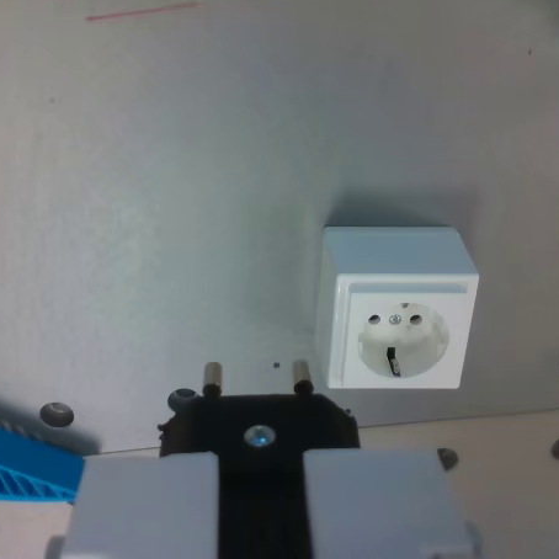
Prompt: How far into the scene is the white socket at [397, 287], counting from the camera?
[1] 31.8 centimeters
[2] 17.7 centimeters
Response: [1]

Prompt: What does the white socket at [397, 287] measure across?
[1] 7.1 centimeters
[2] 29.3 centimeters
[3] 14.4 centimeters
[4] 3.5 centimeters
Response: [1]

